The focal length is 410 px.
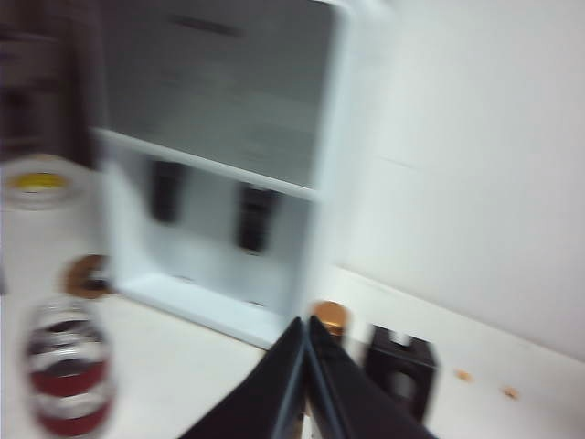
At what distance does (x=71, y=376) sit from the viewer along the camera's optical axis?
1.035ft

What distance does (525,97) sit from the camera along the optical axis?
497 mm

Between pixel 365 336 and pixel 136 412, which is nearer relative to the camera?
pixel 136 412

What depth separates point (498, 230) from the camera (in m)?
0.565

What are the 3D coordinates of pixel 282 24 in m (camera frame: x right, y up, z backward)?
(-0.011, 0.148, -0.319)

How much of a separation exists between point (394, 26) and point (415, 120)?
0.391 ft

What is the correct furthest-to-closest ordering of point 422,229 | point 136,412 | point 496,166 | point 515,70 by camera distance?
1. point 422,229
2. point 496,166
3. point 515,70
4. point 136,412

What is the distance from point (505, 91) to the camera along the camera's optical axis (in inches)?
19.79

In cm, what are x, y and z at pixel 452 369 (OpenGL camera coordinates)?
(19.2, -18.7, -51.7)

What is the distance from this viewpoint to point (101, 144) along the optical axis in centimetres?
42.2

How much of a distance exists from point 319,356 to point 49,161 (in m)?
0.905

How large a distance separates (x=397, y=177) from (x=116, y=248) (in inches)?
14.90

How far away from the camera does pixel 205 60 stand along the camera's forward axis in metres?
0.345

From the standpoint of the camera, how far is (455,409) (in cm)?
46.3

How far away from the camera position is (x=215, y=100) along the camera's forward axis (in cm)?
35.7

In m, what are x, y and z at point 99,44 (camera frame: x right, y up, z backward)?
(-0.172, 0.151, -0.363)

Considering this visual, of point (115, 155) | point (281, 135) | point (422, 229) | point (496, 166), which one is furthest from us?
point (422, 229)

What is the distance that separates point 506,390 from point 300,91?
42.8 cm

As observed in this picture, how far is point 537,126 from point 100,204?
667mm

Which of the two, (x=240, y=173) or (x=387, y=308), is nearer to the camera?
(x=240, y=173)

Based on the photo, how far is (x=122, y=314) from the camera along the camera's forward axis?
498mm

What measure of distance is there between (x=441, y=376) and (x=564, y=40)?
409 millimetres
